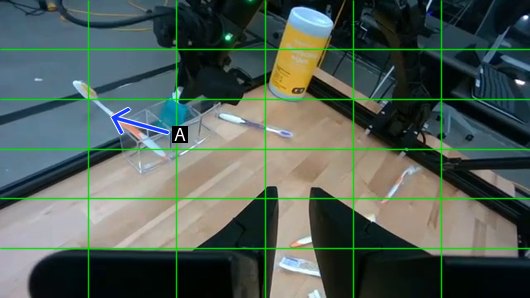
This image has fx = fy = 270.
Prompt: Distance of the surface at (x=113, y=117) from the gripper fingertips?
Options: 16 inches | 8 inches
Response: 16 inches

